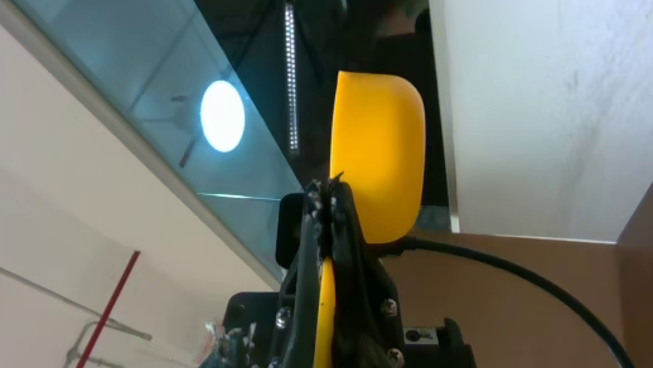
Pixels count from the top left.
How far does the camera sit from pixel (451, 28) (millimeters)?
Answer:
654 mm
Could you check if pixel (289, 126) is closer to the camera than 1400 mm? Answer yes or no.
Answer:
Yes
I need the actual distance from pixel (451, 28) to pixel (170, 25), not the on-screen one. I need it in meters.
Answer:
0.608 m
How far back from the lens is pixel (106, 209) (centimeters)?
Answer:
174.0 cm
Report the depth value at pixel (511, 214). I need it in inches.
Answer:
40.0 in
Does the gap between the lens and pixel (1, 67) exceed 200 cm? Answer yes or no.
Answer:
No
